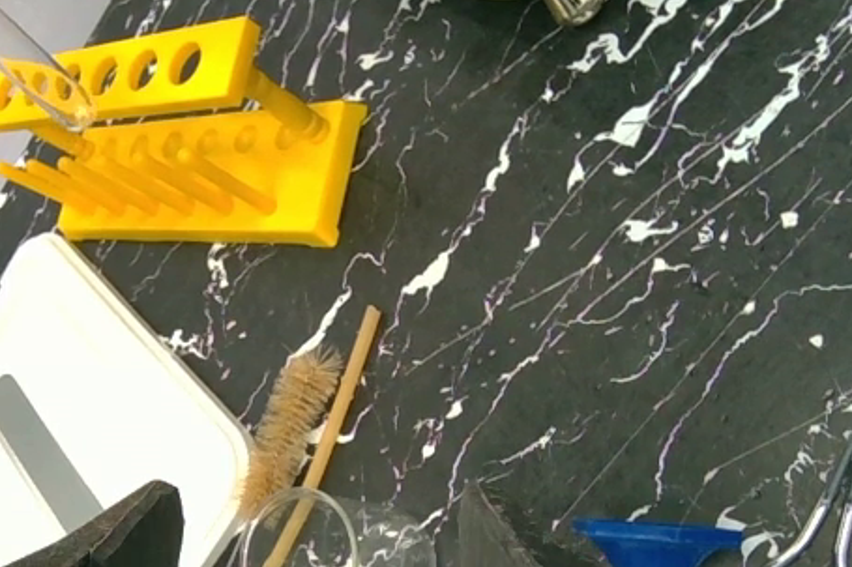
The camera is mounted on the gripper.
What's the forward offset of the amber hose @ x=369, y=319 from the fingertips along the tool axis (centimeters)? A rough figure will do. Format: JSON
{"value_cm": 21}
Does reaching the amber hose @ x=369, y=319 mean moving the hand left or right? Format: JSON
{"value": "right"}
